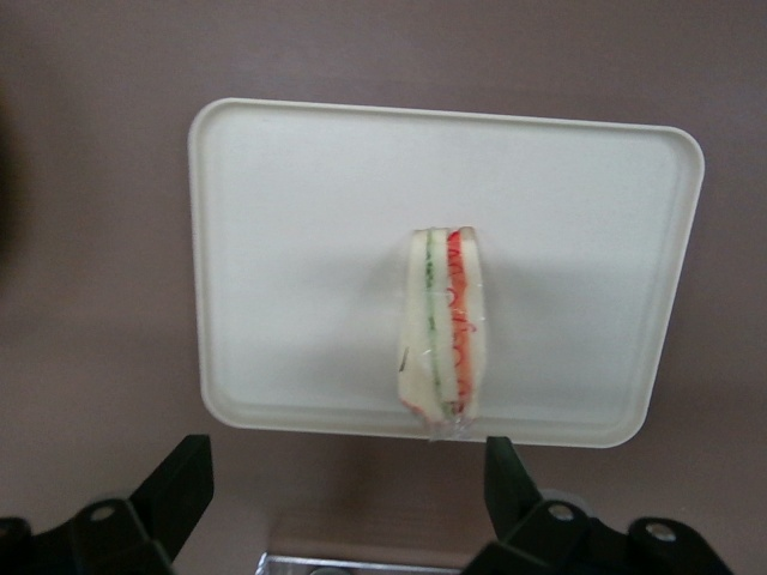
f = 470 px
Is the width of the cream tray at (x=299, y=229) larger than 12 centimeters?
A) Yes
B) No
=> A
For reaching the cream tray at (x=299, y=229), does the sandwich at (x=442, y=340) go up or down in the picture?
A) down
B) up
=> B
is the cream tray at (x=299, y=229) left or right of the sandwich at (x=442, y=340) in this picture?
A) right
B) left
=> B
